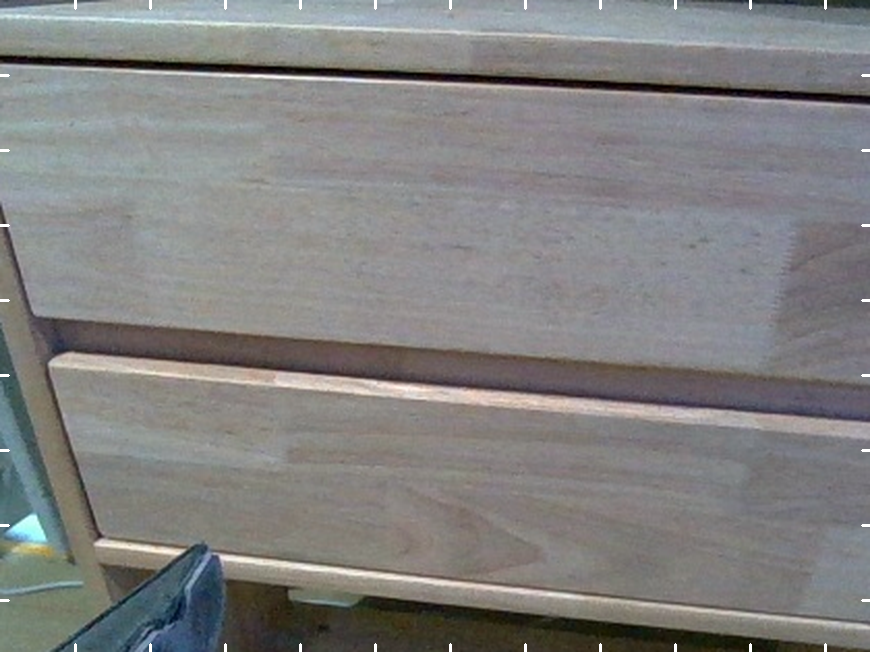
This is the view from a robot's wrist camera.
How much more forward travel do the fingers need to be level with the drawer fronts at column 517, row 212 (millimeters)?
about 284 mm
